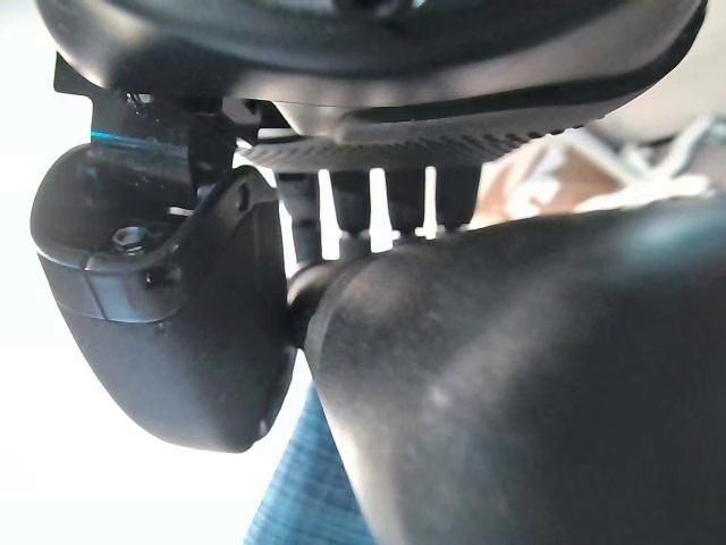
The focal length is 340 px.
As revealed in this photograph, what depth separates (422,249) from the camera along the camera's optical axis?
0.073 meters

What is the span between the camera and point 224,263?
0.205ft

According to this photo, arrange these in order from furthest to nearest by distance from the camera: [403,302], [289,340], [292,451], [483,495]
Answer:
[292,451]
[289,340]
[403,302]
[483,495]

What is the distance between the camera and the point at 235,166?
0.210 feet

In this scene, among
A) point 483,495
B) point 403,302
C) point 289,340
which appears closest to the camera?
point 483,495

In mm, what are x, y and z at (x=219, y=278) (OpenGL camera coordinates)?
(-26, 1, -63)

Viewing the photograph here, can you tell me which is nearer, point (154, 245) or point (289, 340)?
point (154, 245)

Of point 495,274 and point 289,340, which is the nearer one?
point 495,274

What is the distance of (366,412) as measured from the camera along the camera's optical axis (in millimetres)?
59

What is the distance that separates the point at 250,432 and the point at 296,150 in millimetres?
67

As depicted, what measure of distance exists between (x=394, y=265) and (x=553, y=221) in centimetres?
3.0

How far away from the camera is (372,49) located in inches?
1.76

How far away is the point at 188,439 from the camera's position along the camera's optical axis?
79 mm

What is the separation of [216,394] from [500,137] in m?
0.079

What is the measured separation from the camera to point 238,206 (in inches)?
2.45

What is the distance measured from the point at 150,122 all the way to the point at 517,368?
65 mm

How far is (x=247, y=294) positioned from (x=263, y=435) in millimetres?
42

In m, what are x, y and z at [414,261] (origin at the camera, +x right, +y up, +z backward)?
(0.011, 0.004, -0.070)

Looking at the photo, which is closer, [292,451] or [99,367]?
[99,367]

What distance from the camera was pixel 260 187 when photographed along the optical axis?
2.62 inches

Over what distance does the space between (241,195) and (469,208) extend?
0.268ft

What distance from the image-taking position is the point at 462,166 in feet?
0.306

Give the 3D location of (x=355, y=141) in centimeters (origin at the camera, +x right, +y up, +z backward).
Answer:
(-0.1, 2.7, -6.5)
